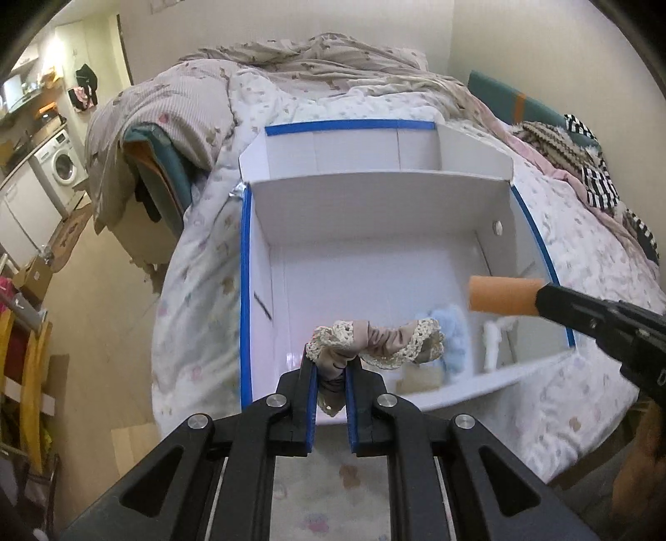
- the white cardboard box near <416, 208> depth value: 308 mm
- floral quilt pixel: <200, 300>
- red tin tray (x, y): No red tin tray in view
